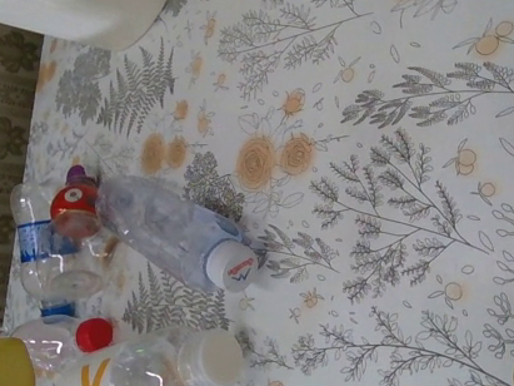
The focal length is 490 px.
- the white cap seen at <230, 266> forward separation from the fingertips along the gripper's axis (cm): 19.3
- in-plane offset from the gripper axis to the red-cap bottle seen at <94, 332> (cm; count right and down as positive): [-16.6, 26.4]
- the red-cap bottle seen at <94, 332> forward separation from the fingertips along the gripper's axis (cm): 28.9
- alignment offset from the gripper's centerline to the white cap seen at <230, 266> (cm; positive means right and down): [-2.4, 11.8]
